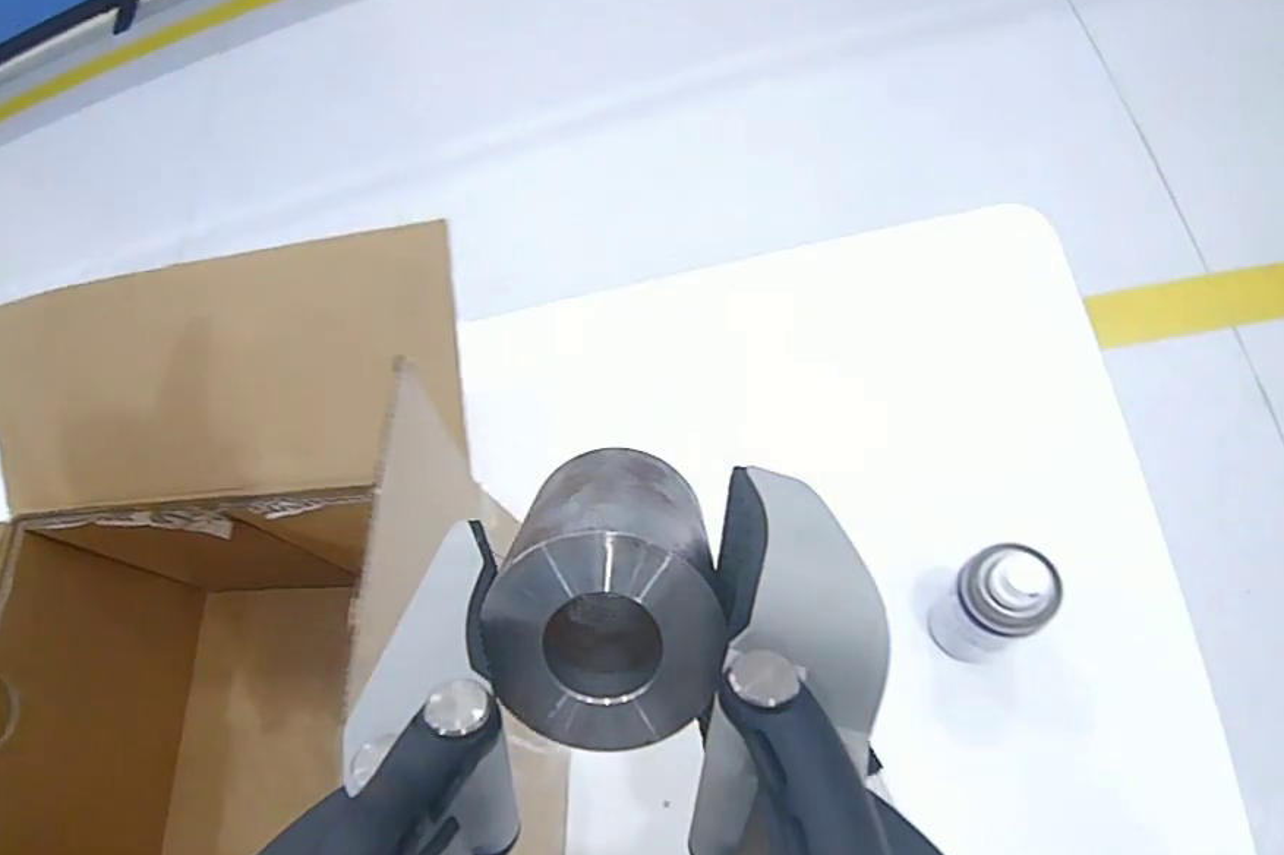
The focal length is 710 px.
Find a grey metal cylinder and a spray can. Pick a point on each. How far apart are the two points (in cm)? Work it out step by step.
Grey metal cylinder: pixel (603, 621), depth ≈ 9.9 cm
Spray can: pixel (1008, 589), depth ≈ 31.5 cm
Offset in the image plane ≈ 17.3 cm
Depth offset = 31.5 − 9.9 = 21.6 cm
Distance = √(offset in the image plane² + depth offset²) = √(17.3² + 21.6²) = 27.7 cm
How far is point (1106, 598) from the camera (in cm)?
39.6
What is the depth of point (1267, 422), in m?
0.939
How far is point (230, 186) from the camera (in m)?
1.664
